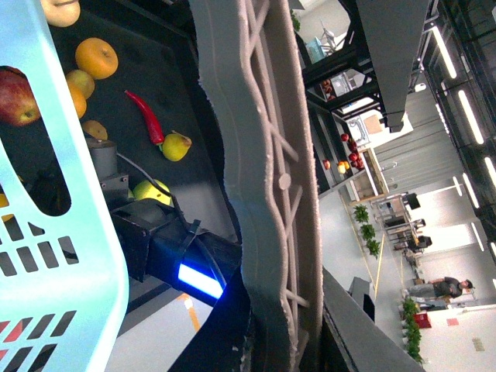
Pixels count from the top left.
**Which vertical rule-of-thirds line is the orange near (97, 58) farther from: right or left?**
right

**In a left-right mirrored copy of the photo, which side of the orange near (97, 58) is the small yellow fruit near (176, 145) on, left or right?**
left

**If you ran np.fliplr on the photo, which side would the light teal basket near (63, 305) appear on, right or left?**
right

